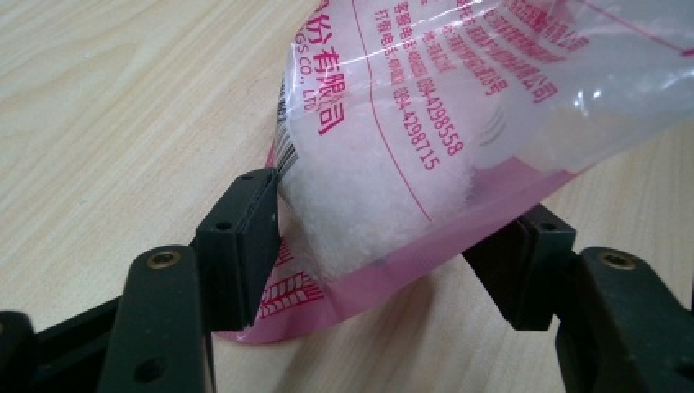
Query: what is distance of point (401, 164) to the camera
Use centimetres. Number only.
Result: 7.0
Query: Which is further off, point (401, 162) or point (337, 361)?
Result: point (337, 361)
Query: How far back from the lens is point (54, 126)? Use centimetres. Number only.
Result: 13.5
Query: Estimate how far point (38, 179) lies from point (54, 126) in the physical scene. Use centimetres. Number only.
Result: 2.3
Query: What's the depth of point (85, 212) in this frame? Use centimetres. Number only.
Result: 12.0
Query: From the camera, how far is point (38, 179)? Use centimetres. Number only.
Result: 12.5
